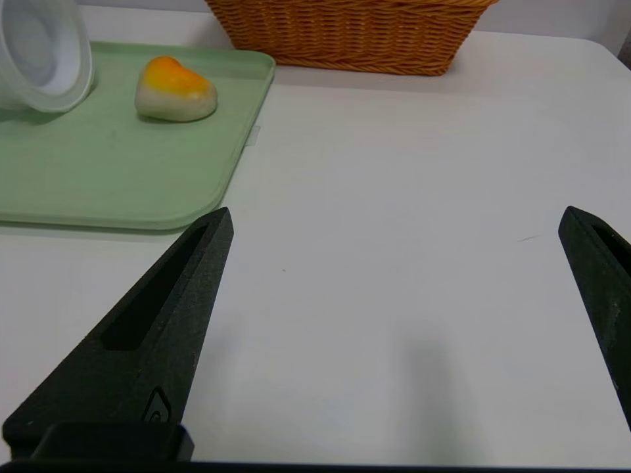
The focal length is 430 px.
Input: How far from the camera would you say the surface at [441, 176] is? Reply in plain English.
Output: 12.1 inches, roughly.
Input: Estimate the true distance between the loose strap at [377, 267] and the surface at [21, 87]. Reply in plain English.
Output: I'd need a view that shows the loose strap, and this one doesn't.
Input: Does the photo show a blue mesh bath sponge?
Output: no
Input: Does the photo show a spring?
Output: no
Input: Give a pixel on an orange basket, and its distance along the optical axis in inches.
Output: [354, 33], 16.1 inches
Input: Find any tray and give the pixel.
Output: [84, 178]
